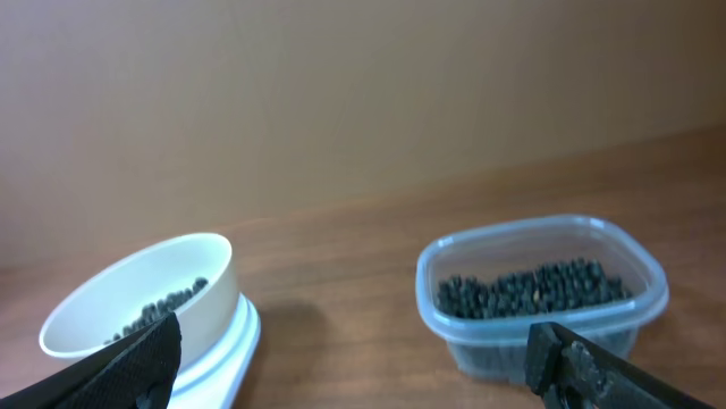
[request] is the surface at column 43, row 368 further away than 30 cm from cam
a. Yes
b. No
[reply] a
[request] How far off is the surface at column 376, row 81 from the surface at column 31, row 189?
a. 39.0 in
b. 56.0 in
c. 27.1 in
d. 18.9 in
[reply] c
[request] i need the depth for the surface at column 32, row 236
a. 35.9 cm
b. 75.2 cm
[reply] b
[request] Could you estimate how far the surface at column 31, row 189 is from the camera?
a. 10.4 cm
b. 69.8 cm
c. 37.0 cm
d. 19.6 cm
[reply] b
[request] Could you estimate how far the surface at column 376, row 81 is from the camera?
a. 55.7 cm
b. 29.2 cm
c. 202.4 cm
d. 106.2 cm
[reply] a
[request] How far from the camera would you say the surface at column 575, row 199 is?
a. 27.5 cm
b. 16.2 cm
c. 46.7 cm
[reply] c
